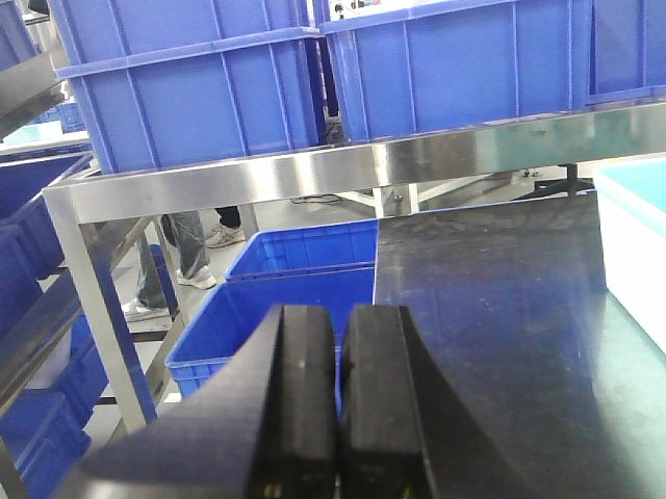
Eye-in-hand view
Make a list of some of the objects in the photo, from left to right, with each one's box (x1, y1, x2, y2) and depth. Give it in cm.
- blue plastic bin: [0, 394, 91, 499], 107.8 cm
- blue plastic bin: [0, 154, 93, 279], 138.1 cm
- blue plastic bin: [25, 316, 108, 427], 128.3 cm
- stainless steel table: [45, 98, 666, 432], 71.9 cm
- blue plastic bin: [57, 28, 323, 173], 69.5 cm
- blue plastic bin: [165, 268, 374, 397], 114.5 cm
- blue plastic bin: [226, 219, 378, 282], 146.9 cm
- blue plastic bin: [321, 0, 592, 140], 67.7 cm
- stainless steel table: [376, 194, 666, 499], 43.5 cm
- blue plastic bin: [591, 0, 666, 103], 75.5 cm
- white box: [594, 159, 666, 352], 34.7 cm

